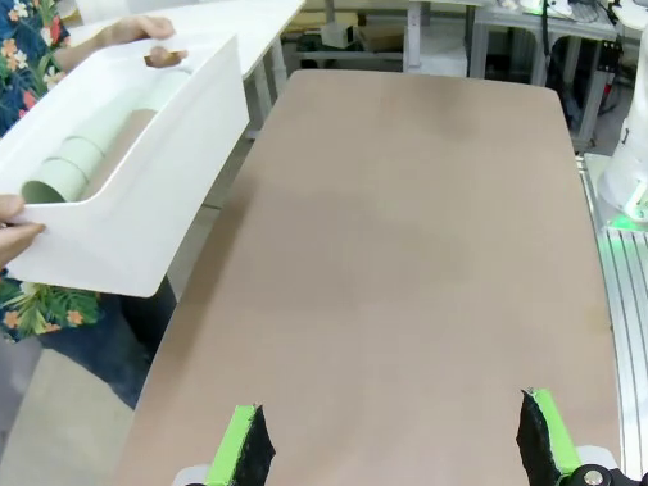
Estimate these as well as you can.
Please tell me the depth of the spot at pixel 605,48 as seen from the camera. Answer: The range from the camera to the spot at pixel 605,48 is 63.2 inches.
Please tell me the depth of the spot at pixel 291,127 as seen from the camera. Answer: The range from the camera to the spot at pixel 291,127 is 35.3 inches.
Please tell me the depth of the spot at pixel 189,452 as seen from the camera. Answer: The range from the camera to the spot at pixel 189,452 is 19.7 inches.
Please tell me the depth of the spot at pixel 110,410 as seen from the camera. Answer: The range from the camera to the spot at pixel 110,410 is 59.7 inches.
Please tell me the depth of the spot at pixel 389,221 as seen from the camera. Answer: The range from the camera to the spot at pixel 389,221 is 27.8 inches.
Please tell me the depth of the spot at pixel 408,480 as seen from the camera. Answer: The range from the camera to the spot at pixel 408,480 is 17.9 inches.
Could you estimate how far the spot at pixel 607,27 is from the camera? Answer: The range from the camera to the spot at pixel 607,27 is 60.9 inches.
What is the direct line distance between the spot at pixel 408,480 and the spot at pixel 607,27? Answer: The Euclidean distance from the spot at pixel 408,480 to the spot at pixel 607,27 measures 76.3 inches.
